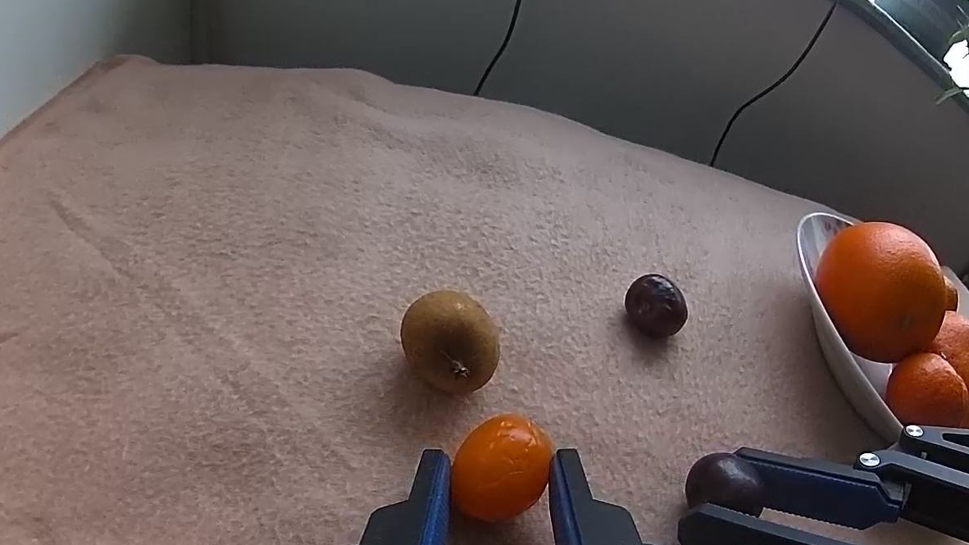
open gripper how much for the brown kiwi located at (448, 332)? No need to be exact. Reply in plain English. That'd be about 25 millimeters.
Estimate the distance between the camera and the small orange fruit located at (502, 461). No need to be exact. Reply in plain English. Its depth is about 117 millimeters.
